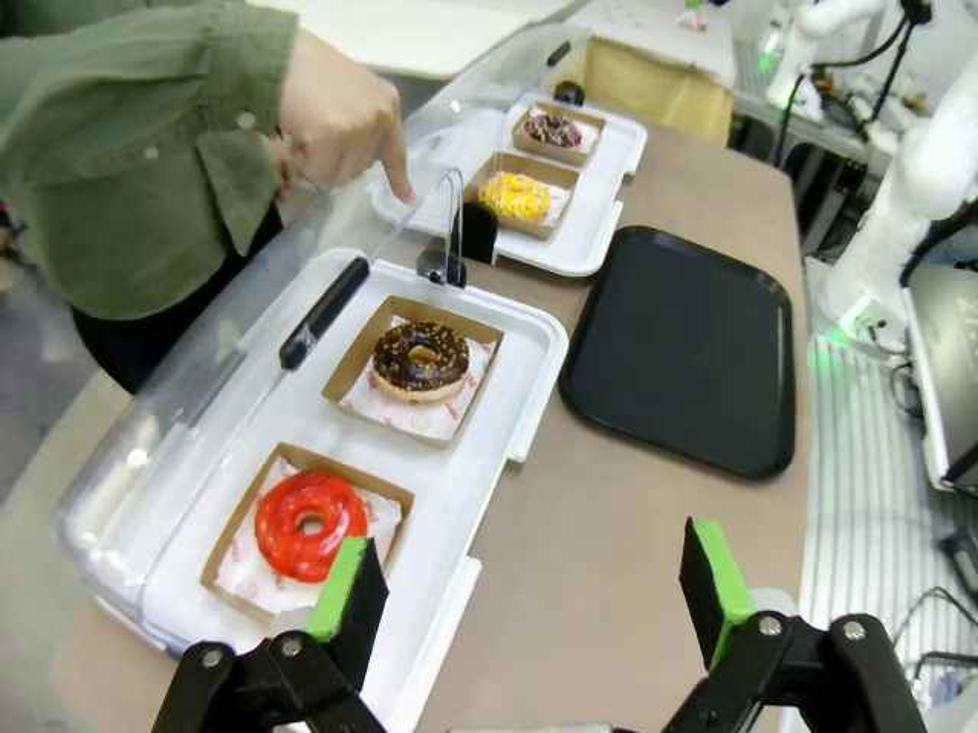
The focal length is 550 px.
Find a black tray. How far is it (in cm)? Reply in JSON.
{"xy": [680, 365], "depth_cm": 59.2}
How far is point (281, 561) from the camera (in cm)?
38.7
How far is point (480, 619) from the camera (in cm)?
41.1
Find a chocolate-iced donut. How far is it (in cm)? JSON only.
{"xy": [422, 355], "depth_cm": 52.8}
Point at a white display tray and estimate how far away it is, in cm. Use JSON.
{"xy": [575, 251], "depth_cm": 68.6}
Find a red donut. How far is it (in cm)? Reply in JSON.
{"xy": [310, 495], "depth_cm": 42.1}
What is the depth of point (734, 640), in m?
0.083
